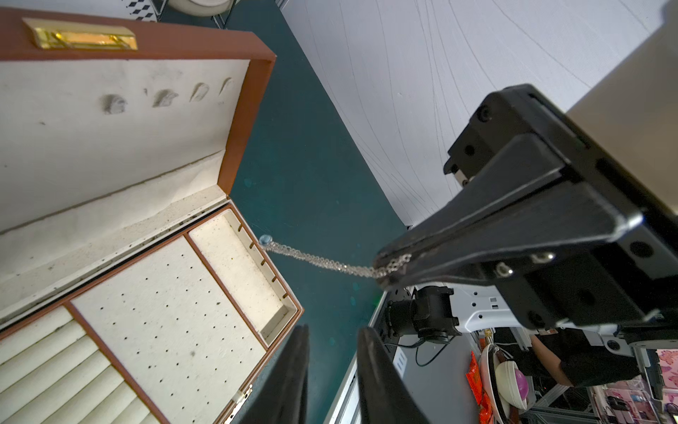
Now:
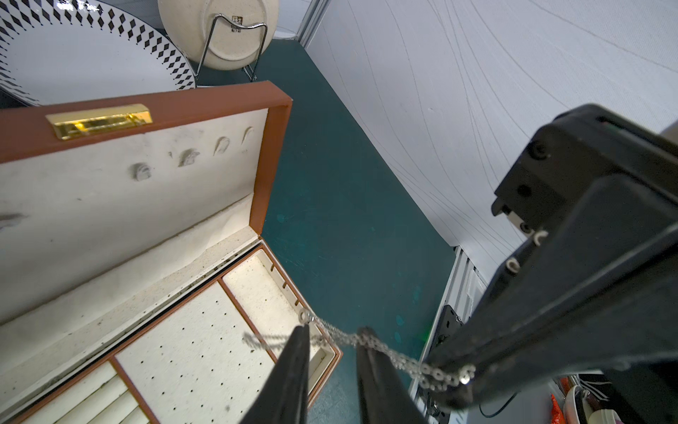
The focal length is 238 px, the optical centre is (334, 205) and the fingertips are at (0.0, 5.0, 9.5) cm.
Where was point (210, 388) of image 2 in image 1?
[175, 335]
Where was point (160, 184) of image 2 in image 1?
[131, 123]
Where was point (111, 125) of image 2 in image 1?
[94, 43]
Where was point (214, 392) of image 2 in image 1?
[179, 339]
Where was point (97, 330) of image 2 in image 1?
[48, 275]
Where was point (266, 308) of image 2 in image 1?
[232, 266]
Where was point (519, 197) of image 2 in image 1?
[466, 156]
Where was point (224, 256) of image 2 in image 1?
[191, 212]
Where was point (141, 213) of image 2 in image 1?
[108, 151]
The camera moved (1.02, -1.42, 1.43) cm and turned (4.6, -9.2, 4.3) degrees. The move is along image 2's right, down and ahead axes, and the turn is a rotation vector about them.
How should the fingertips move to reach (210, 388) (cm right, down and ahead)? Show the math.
Same point in image 1: (175, 335)
Lens distortion: small, but non-square pixels can throw off triangulation
Estimated depth ≈ 20.5 cm
Right of the camera ≈ -10.7 cm
Down from the camera ≈ 14.8 cm
Offset = (right, down, depth) - fingertips = (-10.7, 14.8, 20.5) - (0.0, 5.0, 9.5) = (-10.7, 9.8, 11.0) cm
Between the fingers? no
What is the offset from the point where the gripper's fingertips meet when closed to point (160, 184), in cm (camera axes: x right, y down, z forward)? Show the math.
Same point in image 1: (131, 123)
Lens distortion: small
Corrected for the turn = (131, 123) rotated by (-4.6, 9.2, -4.3) degrees = (189, 164)
Parallax in x = 189 - 160 = 29 px
Pixels from centre = 189 - 334 = -145 px
Depth = (focal length * move right - pixels from centre * move ahead) / parallax = (238 * 1.02 - (-145) * 1.43) / 29 = (242.76 - (-207.35)) / 29 = 450.11 / 29 = 15.5 cm
Right of the camera ≈ -11.4 cm
Down from the camera ≈ -1.2 cm
Offset = (right, down, depth) - fingertips = (-11.4, -1.2, 15.5) - (0.0, 5.0, 9.5) = (-11.4, -6.2, 6.0) cm
Between the fingers? no
